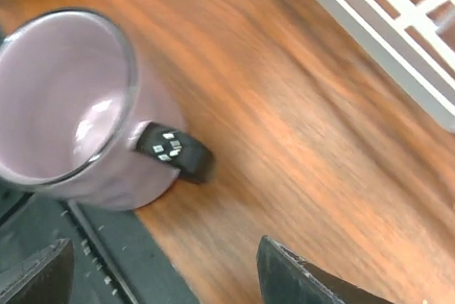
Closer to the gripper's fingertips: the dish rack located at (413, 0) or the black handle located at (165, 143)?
The black handle
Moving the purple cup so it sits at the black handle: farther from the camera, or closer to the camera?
Closer
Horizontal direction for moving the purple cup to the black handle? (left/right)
Right
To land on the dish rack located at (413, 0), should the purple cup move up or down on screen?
Up
